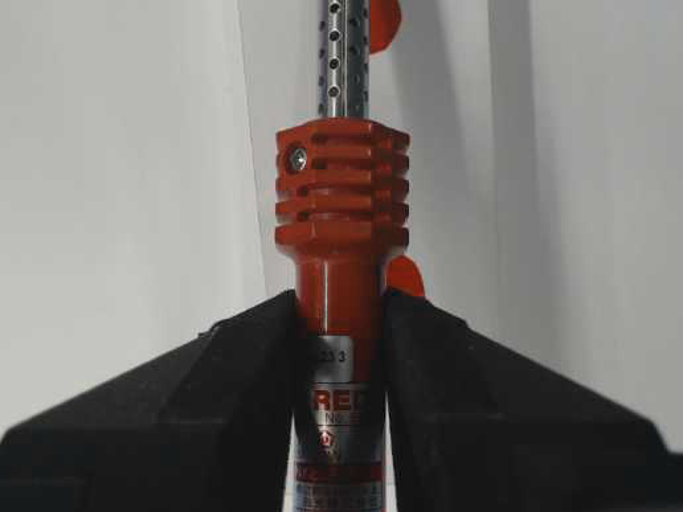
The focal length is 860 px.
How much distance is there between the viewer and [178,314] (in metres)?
0.214

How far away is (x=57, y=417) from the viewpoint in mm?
86

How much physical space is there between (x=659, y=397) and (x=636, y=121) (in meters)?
0.070

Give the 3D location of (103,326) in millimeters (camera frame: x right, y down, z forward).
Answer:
(-59, 18, 215)

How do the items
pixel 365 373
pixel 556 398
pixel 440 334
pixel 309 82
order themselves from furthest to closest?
pixel 309 82, pixel 365 373, pixel 440 334, pixel 556 398

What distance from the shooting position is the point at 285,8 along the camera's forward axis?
0.195 meters

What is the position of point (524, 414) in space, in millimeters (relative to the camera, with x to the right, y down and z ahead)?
(18, 16, 85)

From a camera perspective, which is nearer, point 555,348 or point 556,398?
point 556,398

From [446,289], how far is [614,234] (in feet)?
0.150

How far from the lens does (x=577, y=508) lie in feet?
0.234

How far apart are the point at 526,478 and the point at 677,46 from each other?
0.520ft

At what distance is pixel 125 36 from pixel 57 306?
0.223ft

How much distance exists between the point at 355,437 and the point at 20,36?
0.419 ft

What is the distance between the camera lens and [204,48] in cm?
20.4

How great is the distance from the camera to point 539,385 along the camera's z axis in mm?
96

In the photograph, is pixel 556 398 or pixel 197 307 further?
pixel 197 307

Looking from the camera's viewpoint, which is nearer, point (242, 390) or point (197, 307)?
point (242, 390)

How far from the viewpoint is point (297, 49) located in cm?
19.6

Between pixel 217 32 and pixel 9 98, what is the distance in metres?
0.052

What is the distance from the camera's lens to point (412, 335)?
12.1 centimetres

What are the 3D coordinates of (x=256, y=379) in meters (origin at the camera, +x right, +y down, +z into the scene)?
(-0.010, 0.015, 0.103)

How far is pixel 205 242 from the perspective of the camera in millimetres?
212

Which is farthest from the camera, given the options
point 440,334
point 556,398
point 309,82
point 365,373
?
point 309,82
